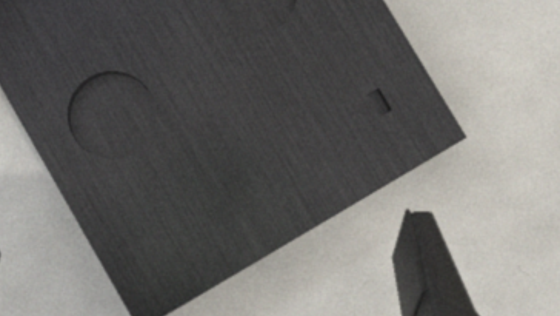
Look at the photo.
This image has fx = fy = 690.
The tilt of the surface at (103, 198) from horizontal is 0°.
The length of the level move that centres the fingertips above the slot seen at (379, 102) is 7 cm.
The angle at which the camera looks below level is 82°.
